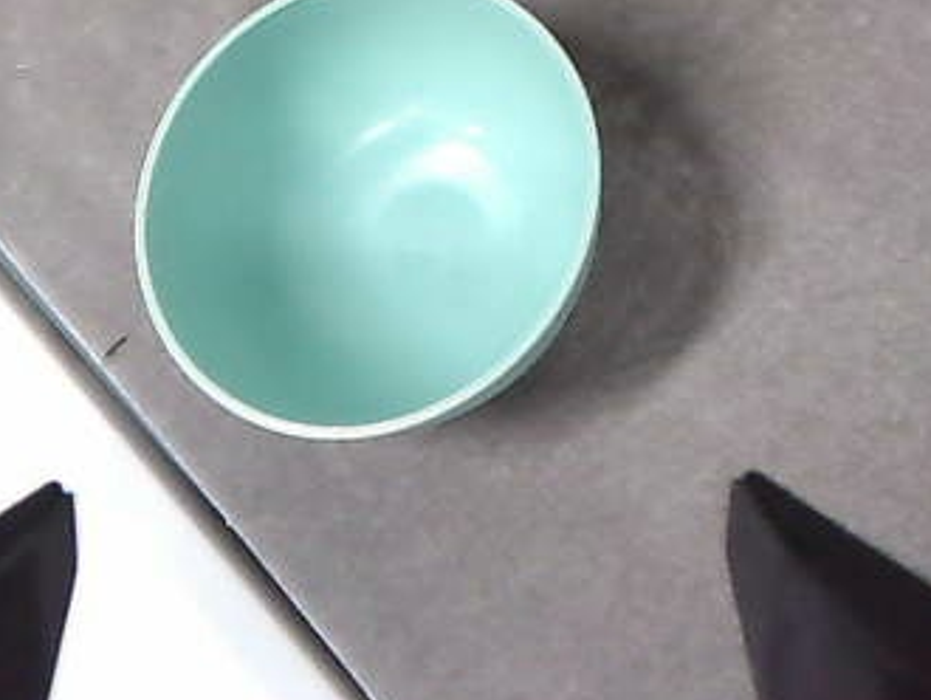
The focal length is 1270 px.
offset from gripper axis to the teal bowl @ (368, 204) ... left: 1 centimeter and down: 6 centimeters
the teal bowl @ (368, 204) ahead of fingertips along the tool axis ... 23 centimeters
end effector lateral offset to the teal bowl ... left: 1 centimeter
